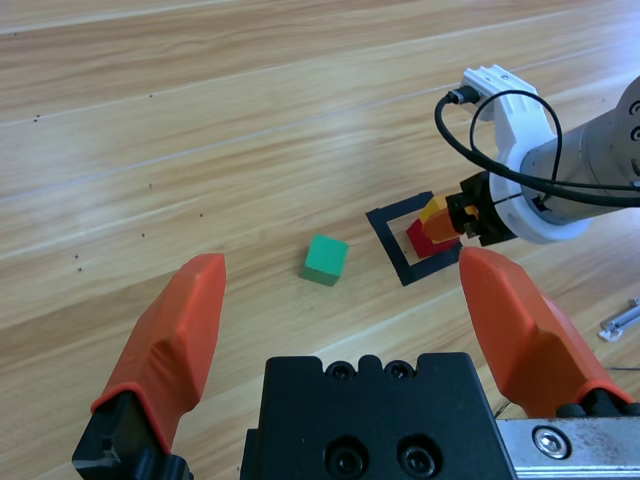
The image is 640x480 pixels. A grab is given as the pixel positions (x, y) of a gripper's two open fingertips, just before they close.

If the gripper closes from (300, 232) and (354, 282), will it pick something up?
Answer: Yes

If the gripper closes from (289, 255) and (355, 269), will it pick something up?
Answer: Yes

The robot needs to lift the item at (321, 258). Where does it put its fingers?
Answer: [[296, 256], [347, 272]]

